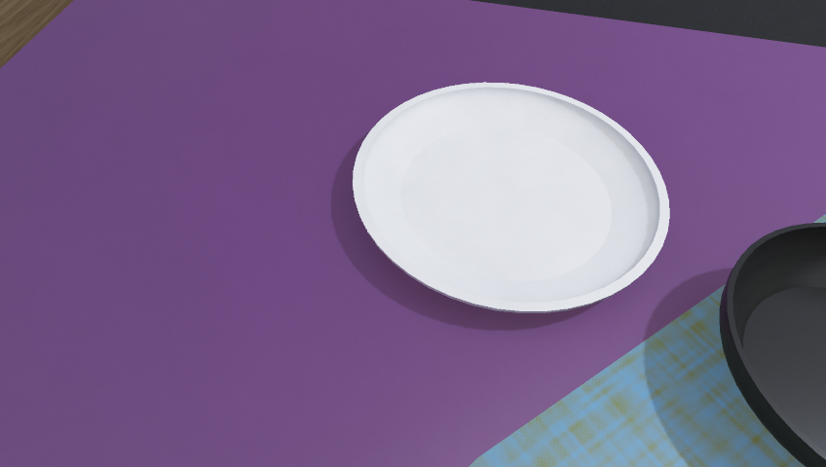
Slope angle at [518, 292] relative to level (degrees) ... 21 deg
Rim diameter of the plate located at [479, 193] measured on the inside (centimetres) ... 14.3 centimeters
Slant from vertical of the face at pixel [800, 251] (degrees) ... 30 deg
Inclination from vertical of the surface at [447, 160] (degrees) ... 90 deg
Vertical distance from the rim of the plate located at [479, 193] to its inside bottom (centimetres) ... 1.2 centimeters
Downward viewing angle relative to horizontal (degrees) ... 51 deg
